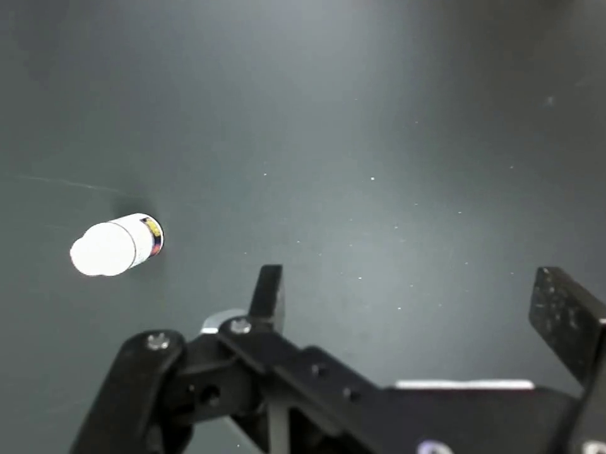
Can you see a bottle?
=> Yep
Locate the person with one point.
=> I can't find the person in this picture.
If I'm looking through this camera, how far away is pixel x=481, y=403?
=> Roughly 3.5 inches.
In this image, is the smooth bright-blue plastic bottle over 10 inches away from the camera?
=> I can't find the smooth bright-blue plastic bottle in this picture.
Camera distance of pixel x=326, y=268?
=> I'd say 21.3 inches.
